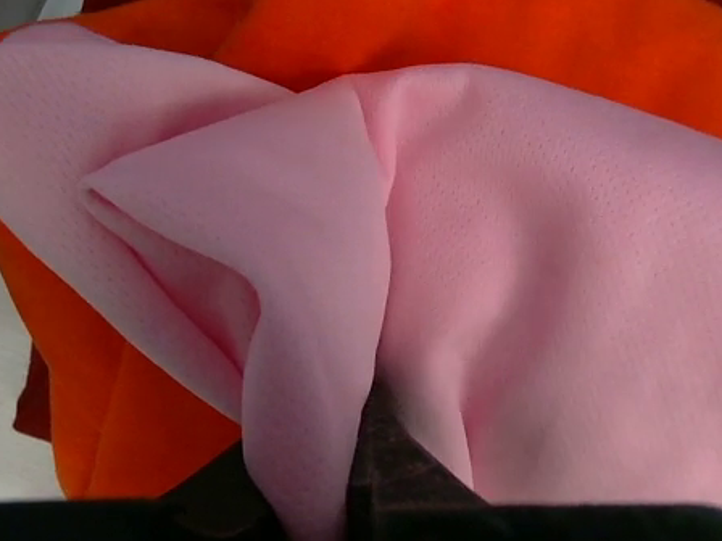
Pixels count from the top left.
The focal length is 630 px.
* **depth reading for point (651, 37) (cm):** 14.3
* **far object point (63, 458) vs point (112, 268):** point (63, 458)
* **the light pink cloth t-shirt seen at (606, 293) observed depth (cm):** 12.8
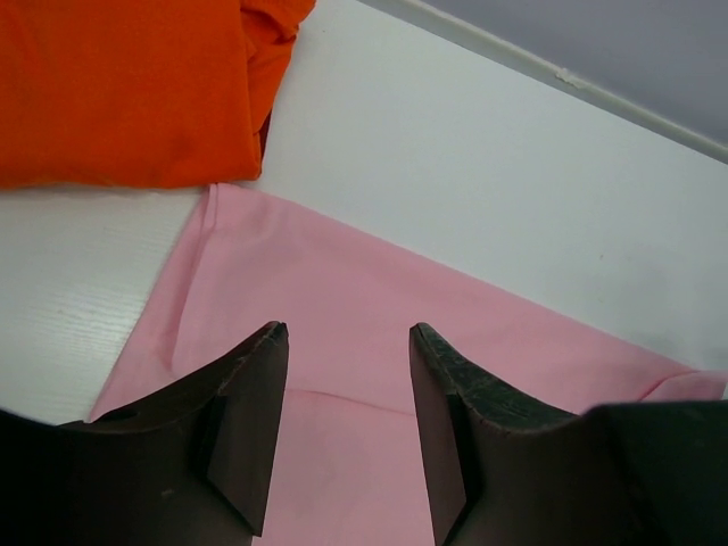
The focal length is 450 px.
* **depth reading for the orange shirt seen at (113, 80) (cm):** 28.4
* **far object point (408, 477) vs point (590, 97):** point (590, 97)
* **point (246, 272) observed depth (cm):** 34.3
